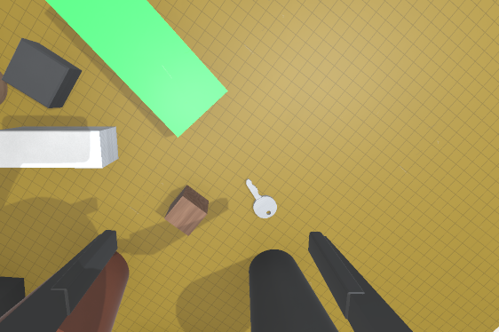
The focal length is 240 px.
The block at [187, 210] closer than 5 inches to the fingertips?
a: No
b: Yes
b
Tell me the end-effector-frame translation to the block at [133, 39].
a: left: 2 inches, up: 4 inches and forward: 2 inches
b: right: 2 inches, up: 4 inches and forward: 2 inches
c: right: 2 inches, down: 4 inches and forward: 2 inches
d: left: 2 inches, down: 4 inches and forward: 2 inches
a
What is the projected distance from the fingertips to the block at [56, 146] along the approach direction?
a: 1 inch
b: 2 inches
b
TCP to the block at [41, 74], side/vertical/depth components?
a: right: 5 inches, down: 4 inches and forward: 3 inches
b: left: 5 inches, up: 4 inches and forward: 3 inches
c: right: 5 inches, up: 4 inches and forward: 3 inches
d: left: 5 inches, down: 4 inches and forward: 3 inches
b
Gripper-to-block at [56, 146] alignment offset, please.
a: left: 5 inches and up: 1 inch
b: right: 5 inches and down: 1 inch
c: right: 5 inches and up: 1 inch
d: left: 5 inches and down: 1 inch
a
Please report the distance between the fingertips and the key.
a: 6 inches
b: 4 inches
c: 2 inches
b
